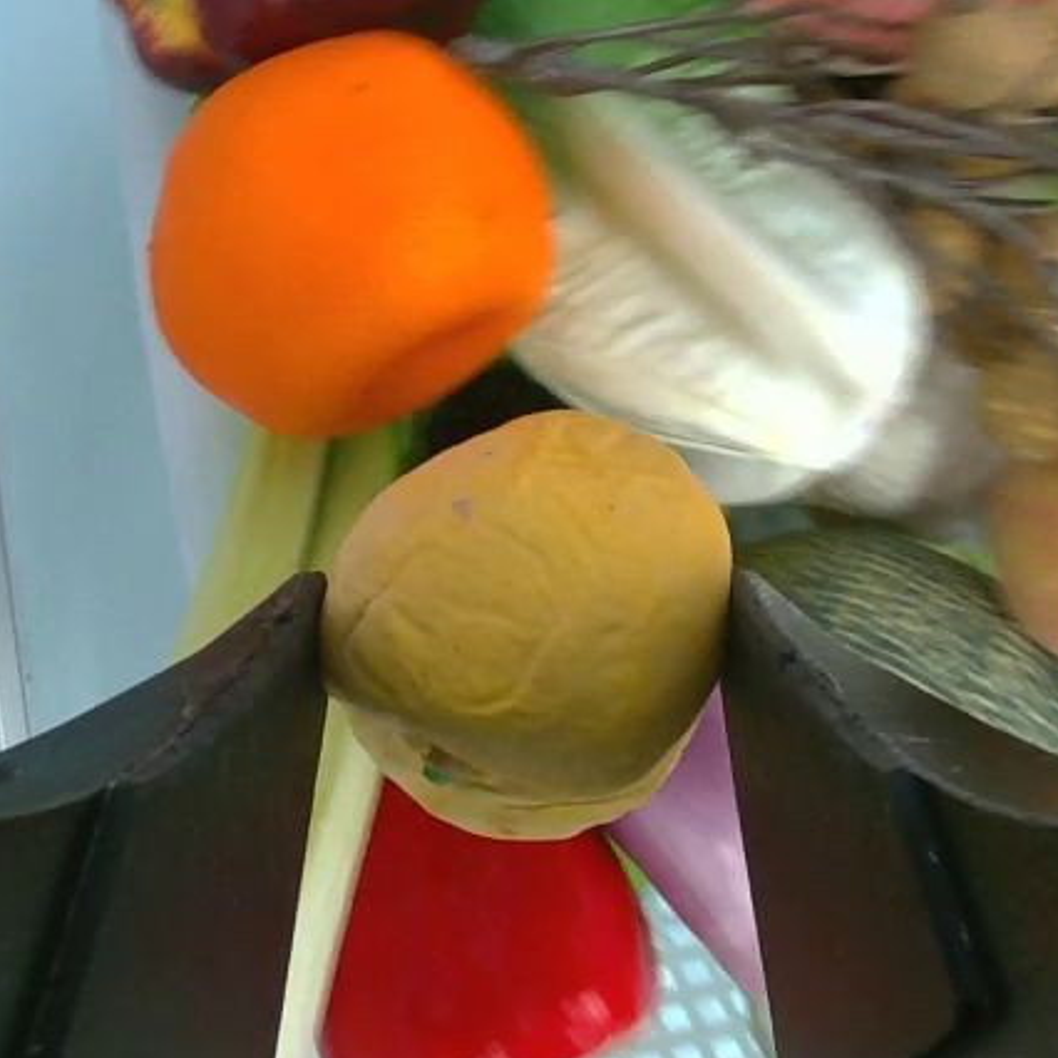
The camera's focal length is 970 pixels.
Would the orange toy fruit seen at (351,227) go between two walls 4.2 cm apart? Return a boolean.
False
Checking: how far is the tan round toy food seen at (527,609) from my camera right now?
Maybe 12.3 cm.
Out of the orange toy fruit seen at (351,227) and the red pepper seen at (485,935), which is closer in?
The orange toy fruit is nearer.
